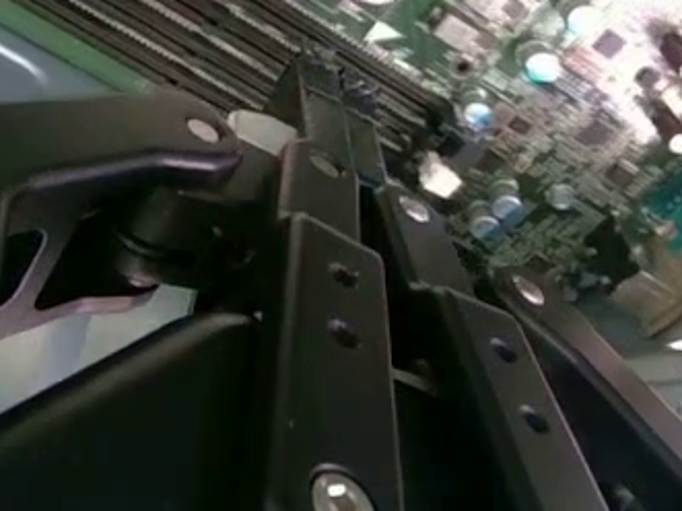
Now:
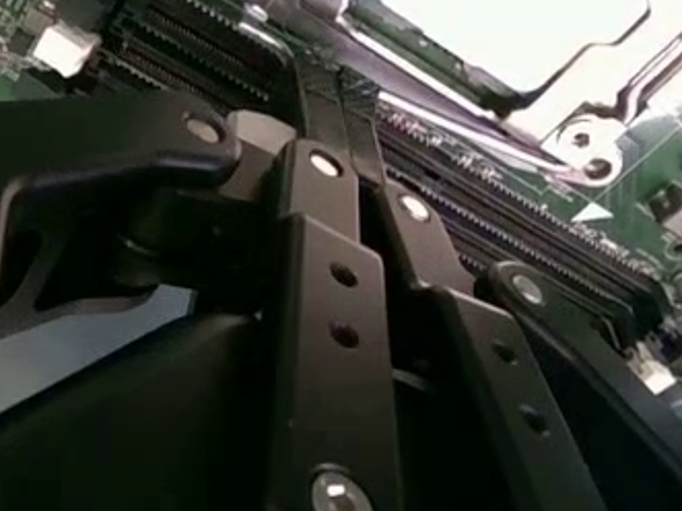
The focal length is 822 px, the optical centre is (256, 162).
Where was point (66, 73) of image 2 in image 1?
out of view
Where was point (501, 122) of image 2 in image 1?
out of view
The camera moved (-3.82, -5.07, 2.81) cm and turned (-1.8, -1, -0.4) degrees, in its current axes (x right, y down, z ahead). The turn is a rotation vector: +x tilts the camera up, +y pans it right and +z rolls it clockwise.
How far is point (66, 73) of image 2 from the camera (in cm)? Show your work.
Match in image 1: out of view, so can't triangulate
Estimated depth ≈ 14.6 cm
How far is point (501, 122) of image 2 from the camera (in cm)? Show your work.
Match in image 1: out of view, so can't triangulate
Estimated depth ≈ 16.0 cm
